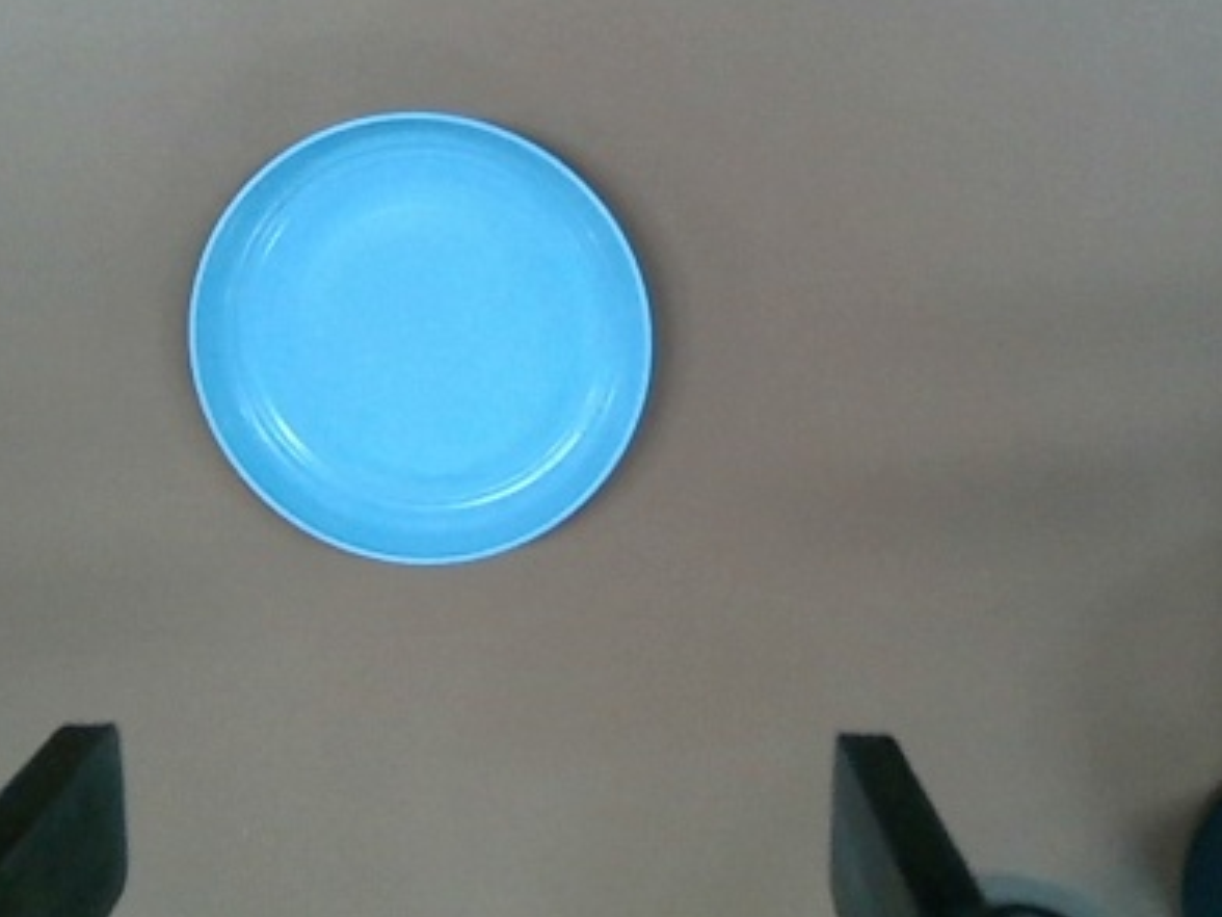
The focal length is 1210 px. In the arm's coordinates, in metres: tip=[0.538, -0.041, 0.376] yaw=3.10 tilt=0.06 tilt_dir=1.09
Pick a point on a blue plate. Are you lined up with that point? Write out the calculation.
Blue plate: at (419, 332)
Where the gripper would land: (559, 310)
Gap right in the picture: about -0.062 m
Gap up in the picture: about -0.010 m
Picture right, in the arm's axes = (cos(yaw), sin(yaw)) = (cos(3.10), sin(3.10)) = (-0.999, 0.042)
Picture up, in the arm's axes = (-sin(yaw), cos(yaw)) = (-0.042, -0.999)
Move = gap right * picture right + gap up * picture up = -0.062 * (-0.999, 0.042) + (-0.010) * (-0.042, -0.999) = (0.062, 0.007) m
Goal = tip + move = (0.538, -0.041) + (0.062, 0.007) = (0.600, -0.034) m
Distance to move = sqrt(0.062^2 + 0.007^2) = 0.062 m
Lined up (within 0.02 m)? 0.062 >= 0.02, so no
